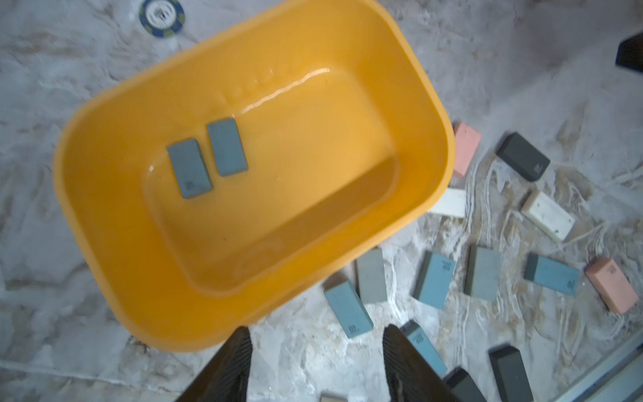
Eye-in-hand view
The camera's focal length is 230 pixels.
Depth to the grey-blue eraser seen at [231, 161], please.
Approximately 192 mm.
How far is it from the grey-blue eraser seen at [231, 161] over to the blue-grey eraser seen at [186, 156]?
Approximately 37 mm.
Before I go further, how long is the blue eraser seen at [436, 272]?
Approximately 43 mm.
is the blue-grey eraser seen at [186, 156] over 10 mm wide
True or false?
True.
The blue-grey eraser seen at [186, 156] length?
Approximately 46 mm.
What gripper opening do I need for the grey-blue eraser seen at [231, 161]?
Approximately 24 mm.
Looking at the blue eraser seen at [436, 272], how wide is it?
Approximately 28 mm.
